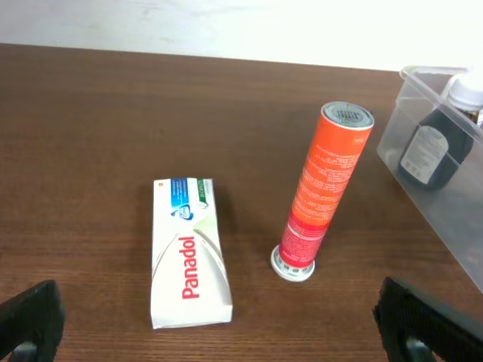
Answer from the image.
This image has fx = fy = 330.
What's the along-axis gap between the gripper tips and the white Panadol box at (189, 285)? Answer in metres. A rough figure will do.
0.09

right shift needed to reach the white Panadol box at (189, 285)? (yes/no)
No.

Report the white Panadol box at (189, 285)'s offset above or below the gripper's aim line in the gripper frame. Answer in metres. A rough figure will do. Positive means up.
-0.08

